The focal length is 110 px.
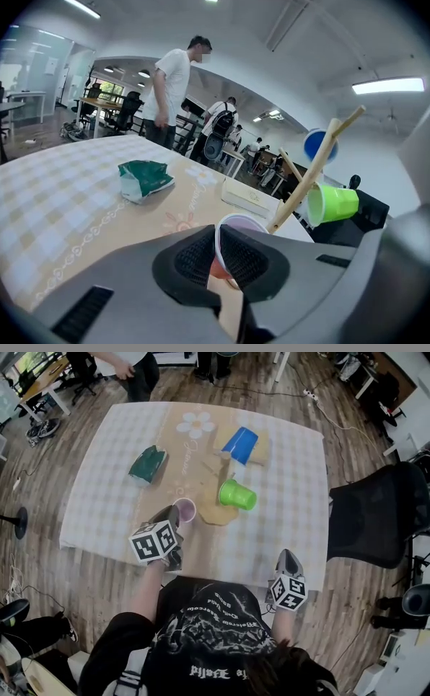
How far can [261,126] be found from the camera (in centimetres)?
471.3

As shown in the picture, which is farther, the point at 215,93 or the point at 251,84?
the point at 215,93

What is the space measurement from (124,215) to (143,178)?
0.300ft

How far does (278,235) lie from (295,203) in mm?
284

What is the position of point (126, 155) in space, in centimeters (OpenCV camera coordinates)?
(-36.7, -6.7, 38.1)

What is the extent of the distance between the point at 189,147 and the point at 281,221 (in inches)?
110.02

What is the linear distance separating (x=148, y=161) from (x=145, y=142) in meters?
0.433

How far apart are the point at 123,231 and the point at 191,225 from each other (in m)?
0.153

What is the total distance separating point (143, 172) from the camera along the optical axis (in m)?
0.239

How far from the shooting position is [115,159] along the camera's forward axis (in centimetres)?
32.4

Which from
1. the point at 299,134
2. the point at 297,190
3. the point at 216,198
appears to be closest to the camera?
the point at 297,190

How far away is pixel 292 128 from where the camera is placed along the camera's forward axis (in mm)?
4160

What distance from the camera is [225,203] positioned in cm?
41.2

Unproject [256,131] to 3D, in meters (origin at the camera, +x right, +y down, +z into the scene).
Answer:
(1.963, -1.924, 4.823)

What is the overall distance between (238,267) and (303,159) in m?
4.559

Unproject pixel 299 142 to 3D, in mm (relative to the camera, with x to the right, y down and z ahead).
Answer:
(3466, -1231, 3773)

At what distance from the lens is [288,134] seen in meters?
4.293

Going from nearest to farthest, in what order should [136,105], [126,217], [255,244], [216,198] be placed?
[255,244] → [126,217] → [216,198] → [136,105]

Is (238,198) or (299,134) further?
(299,134)

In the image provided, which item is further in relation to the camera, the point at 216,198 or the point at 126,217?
the point at 216,198

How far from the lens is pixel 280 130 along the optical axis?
14.804 feet

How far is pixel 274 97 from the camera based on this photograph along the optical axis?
206.6 centimetres
